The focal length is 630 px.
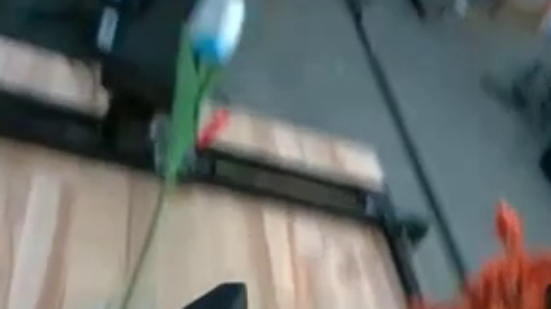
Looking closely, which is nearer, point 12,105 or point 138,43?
point 138,43

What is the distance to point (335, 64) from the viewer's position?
131.23 inches

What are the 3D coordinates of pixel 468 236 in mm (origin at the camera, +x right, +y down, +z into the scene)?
(841, 355, 2634)

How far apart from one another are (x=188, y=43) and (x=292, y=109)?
236.4cm

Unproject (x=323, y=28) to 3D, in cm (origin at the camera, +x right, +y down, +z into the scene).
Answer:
(28.9, -71.6, 365.2)

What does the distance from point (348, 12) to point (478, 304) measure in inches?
150.34

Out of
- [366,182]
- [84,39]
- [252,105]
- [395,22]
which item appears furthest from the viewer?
[395,22]

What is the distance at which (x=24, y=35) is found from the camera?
1.978m

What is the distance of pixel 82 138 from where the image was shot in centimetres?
73.5

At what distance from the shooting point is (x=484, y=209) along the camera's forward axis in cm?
288.2

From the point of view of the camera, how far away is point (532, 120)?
407.9 cm

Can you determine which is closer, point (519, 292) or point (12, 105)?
point (519, 292)

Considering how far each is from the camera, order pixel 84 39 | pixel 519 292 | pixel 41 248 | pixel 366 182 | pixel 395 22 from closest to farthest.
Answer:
pixel 519 292, pixel 41 248, pixel 366 182, pixel 84 39, pixel 395 22

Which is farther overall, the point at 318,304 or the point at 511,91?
the point at 511,91

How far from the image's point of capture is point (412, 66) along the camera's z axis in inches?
151.34

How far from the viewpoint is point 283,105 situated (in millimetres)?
2783

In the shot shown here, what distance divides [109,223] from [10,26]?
4.958 feet

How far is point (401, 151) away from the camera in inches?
115.69

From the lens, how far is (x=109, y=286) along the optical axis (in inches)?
24.08

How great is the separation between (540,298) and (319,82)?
9.162 feet

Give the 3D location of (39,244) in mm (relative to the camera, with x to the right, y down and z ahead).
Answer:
(-219, 86, 617)

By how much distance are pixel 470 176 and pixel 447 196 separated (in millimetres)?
317

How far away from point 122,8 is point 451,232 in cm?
218.9
